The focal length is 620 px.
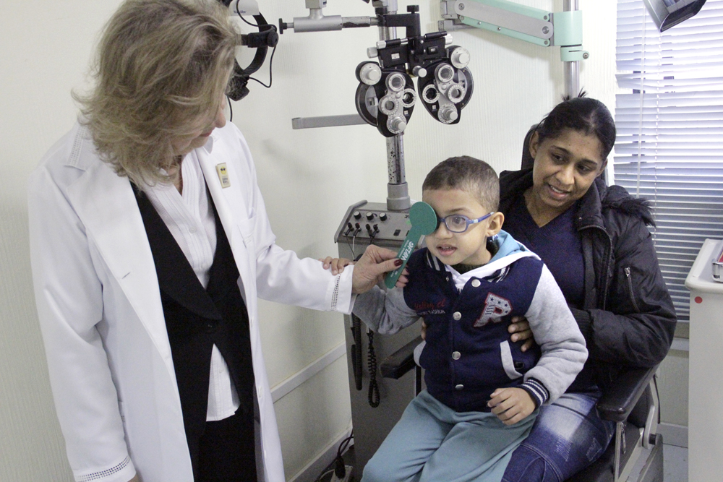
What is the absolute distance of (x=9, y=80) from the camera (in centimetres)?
136

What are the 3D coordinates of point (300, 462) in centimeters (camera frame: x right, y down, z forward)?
(-24, 87, 242)

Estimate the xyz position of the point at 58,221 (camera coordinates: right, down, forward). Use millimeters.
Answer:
(-556, -36, 1132)

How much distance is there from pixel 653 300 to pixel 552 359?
1.18 feet

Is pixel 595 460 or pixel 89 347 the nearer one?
pixel 89 347

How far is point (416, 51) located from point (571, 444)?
3.61ft

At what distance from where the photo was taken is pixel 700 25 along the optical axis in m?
2.13

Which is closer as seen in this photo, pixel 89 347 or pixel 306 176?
pixel 89 347

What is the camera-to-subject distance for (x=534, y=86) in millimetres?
2467

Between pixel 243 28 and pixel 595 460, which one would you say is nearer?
pixel 595 460

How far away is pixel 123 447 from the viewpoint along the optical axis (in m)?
1.27

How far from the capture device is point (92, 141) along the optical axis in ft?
3.82

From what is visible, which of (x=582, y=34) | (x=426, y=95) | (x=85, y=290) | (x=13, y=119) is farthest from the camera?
(x=582, y=34)

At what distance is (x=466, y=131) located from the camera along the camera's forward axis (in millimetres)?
2678

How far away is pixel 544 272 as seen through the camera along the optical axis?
4.85 feet

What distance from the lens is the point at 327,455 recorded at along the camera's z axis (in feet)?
8.34

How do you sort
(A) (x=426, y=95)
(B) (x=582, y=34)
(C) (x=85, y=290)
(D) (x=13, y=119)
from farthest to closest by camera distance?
(B) (x=582, y=34) > (A) (x=426, y=95) > (D) (x=13, y=119) > (C) (x=85, y=290)

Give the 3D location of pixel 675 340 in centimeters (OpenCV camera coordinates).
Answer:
(122, 39, 239)

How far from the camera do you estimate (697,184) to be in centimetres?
226

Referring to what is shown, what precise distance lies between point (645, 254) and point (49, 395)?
1546 mm

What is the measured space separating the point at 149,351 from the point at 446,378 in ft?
2.33

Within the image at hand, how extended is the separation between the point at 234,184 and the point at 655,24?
154 cm

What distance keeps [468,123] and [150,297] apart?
182cm
